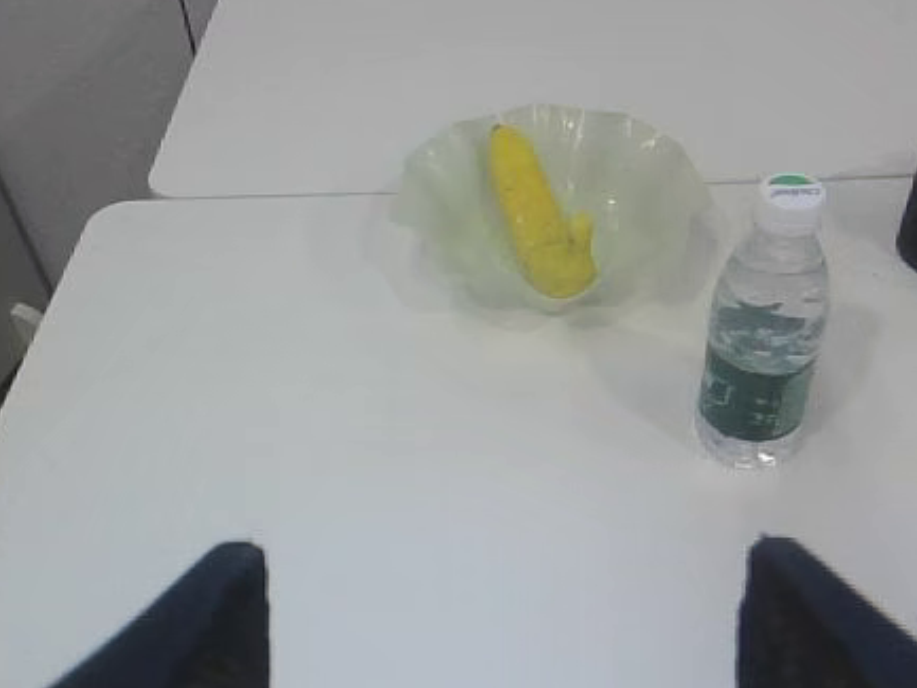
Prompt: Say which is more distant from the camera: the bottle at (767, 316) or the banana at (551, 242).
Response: The banana.

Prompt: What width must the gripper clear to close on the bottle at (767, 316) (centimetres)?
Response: 5.6 cm.

